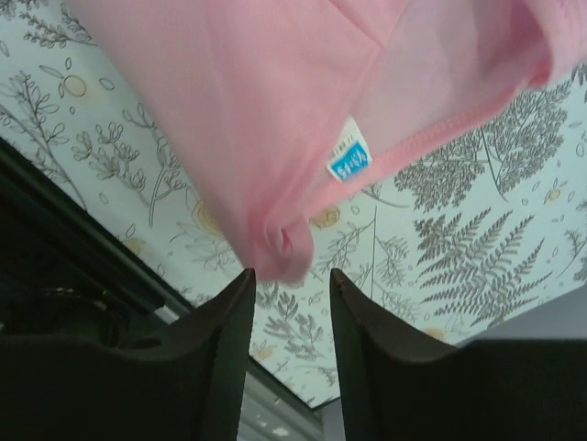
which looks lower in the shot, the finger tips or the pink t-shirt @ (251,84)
the finger tips
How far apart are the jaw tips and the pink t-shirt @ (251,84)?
3.5 inches
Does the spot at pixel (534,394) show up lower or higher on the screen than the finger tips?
lower
